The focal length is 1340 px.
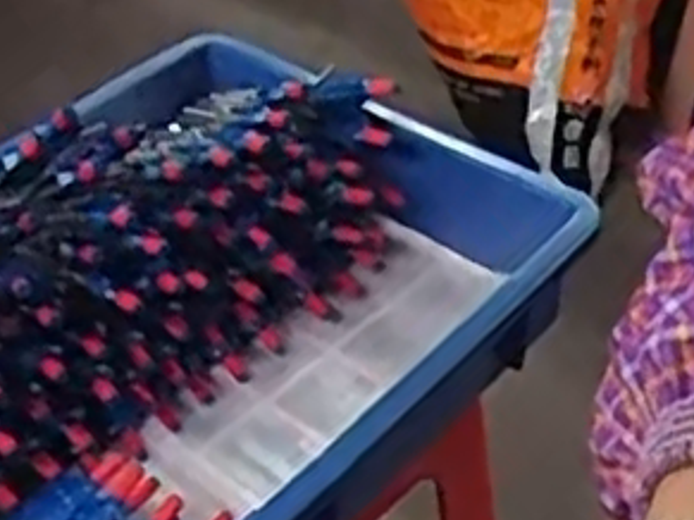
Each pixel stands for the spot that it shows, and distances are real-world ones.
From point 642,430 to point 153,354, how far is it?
12.02 inches

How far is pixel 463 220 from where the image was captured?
0.729 meters

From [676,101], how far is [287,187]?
2.988 feet

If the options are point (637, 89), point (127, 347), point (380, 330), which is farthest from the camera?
point (637, 89)

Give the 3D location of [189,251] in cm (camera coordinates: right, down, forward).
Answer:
(-7.6, -0.4, 64.6)

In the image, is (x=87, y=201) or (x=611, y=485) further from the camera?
(x=87, y=201)

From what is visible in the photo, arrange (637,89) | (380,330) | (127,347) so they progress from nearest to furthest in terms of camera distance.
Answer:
1. (127,347)
2. (380,330)
3. (637,89)

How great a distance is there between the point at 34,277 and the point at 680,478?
338 millimetres

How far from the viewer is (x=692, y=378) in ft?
1.210

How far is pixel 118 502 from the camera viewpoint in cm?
56.5

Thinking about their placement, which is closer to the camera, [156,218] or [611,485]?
[611,485]

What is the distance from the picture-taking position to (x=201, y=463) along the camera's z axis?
25.33 inches

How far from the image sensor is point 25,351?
1.953 ft

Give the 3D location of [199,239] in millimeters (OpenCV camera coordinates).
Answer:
(-71, -10, 646)

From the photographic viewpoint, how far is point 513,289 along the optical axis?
62.6cm

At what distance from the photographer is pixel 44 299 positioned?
605 mm

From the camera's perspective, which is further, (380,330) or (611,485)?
(380,330)

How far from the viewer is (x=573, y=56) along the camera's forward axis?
4.733ft

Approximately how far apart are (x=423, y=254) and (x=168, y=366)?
174mm

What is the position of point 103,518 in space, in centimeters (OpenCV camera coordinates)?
(-10.0, 10.7, 55.5)

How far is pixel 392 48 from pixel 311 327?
116.1cm

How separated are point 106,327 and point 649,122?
1005 mm

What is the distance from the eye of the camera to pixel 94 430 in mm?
624
